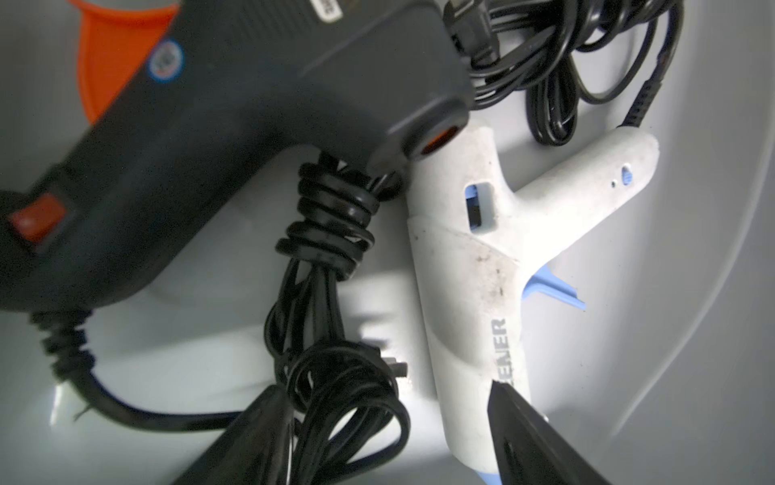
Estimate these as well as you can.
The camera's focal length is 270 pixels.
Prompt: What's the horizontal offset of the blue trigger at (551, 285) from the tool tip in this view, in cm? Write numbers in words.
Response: eight centimetres right

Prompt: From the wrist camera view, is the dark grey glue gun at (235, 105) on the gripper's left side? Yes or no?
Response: yes

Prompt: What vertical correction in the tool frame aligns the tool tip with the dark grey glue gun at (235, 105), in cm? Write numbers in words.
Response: nine centimetres up

